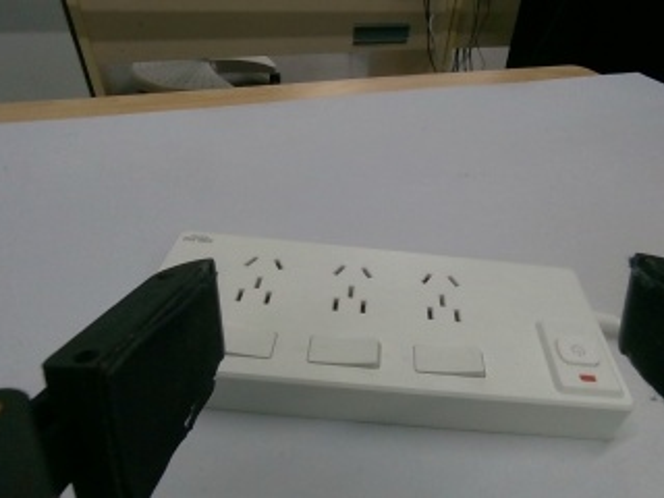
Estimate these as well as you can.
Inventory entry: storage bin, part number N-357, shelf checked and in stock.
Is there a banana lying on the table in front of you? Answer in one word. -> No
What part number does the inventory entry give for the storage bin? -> Part number N-357
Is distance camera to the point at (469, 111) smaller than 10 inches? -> No
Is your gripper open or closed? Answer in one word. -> Open
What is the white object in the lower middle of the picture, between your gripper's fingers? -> It is a white power strip with several sockets and switches.
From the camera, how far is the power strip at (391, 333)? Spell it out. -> Eight inches
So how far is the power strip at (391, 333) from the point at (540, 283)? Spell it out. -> Four inches
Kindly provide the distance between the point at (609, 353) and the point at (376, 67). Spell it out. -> Seventy inches
